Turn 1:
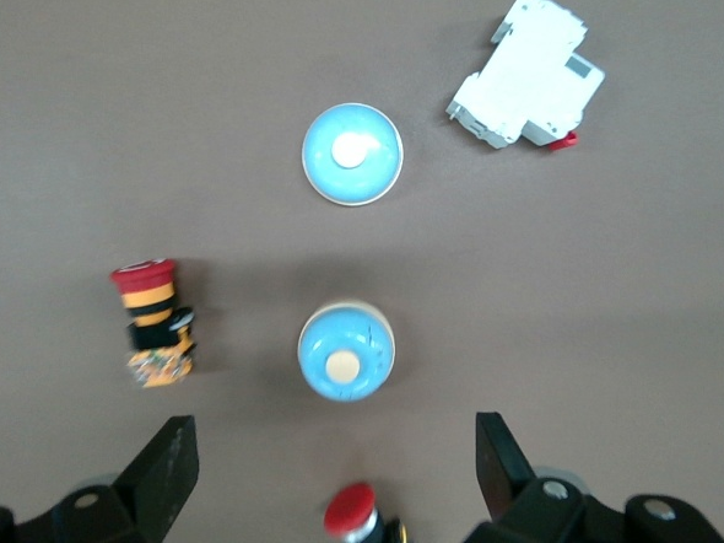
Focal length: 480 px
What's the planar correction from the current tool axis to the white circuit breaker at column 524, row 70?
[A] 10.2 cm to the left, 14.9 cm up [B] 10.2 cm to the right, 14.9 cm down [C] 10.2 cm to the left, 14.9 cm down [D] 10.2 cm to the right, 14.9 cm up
[D]
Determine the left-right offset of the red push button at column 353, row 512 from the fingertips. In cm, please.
0.3 cm to the right
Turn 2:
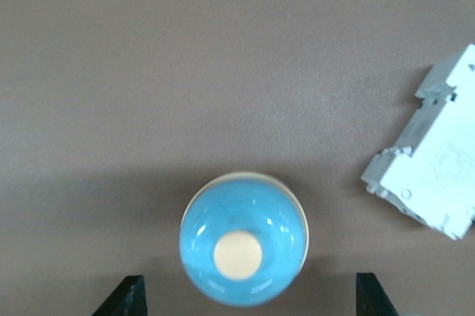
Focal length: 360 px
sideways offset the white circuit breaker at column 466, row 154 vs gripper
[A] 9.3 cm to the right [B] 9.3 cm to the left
[A]
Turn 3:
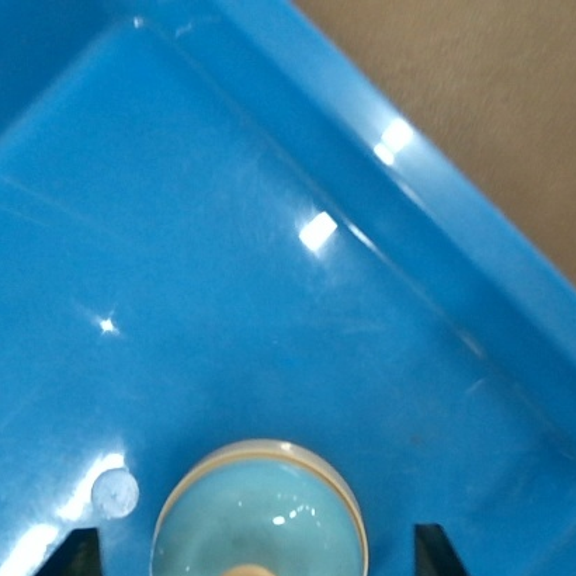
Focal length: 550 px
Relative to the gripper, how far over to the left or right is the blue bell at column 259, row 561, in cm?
0.2 cm to the right
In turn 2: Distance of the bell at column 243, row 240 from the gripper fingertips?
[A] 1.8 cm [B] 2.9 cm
[B]
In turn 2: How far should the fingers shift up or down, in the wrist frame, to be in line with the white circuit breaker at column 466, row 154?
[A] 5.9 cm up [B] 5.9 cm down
[A]
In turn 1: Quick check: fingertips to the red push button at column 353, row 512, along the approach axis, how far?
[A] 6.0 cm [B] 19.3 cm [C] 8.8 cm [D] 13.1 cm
[D]
